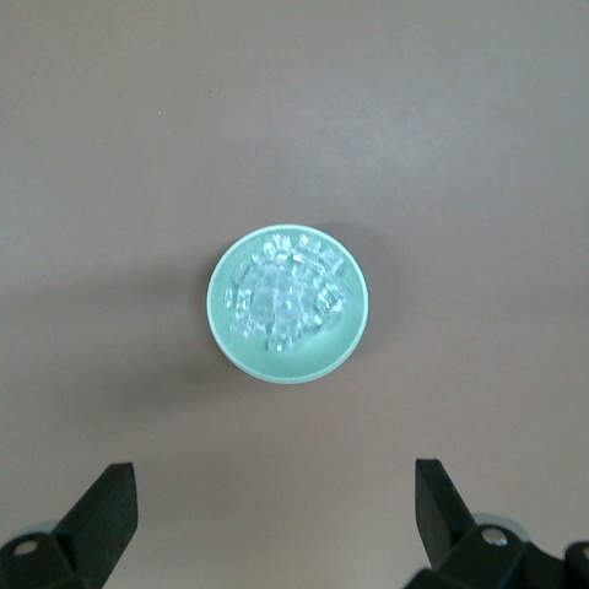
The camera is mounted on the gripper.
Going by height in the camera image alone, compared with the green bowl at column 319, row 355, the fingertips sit lower.
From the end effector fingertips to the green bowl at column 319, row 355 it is 0.262 meters.
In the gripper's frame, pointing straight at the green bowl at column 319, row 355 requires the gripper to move down.
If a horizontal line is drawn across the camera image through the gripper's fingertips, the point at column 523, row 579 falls below it.
